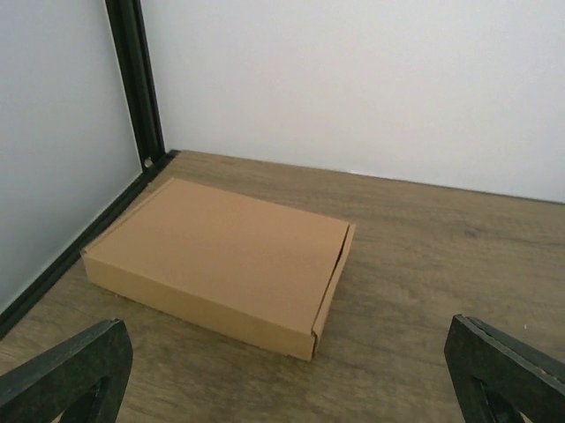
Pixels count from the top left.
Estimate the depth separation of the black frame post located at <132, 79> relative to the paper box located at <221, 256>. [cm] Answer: approx. 17.1 centimetres
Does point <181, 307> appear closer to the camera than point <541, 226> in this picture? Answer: yes
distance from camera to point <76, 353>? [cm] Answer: approx. 7.3 centimetres
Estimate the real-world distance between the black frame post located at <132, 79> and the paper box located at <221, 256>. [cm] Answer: approx. 31.2 centimetres
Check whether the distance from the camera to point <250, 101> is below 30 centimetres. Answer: no
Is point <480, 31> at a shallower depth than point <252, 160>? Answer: yes
